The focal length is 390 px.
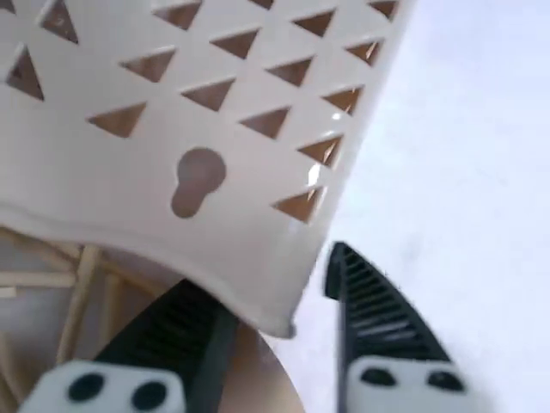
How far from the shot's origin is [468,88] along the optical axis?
0.659 ft

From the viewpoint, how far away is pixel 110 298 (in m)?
0.161

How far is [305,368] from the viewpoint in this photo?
0.565 ft

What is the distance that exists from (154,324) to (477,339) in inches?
6.26

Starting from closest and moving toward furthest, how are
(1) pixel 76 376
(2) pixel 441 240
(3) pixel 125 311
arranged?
(1) pixel 76 376 < (3) pixel 125 311 < (2) pixel 441 240

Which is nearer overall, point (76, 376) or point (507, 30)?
point (76, 376)

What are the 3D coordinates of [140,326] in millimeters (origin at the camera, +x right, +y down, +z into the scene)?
(-34, 29, 93)

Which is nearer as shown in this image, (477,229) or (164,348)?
(164,348)

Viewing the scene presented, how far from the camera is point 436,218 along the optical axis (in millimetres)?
190

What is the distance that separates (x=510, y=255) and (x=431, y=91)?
0.300 ft

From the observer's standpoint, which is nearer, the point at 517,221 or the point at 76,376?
the point at 76,376

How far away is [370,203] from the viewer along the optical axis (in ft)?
0.610

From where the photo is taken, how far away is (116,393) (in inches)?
2.79

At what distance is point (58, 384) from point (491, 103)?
0.217 meters

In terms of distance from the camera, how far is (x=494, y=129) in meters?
0.201

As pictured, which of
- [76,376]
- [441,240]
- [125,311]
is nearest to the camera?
[76,376]

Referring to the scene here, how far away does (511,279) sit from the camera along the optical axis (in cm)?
19.3

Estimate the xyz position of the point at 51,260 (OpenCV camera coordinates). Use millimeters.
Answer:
(-95, 22, 159)

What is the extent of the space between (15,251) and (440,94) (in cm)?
20.7

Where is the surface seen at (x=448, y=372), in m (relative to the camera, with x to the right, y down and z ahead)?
(0.033, 0.033, 0.078)

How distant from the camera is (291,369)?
0.171 m

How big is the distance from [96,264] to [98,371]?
0.313 ft

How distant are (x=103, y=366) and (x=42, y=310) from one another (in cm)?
10.1
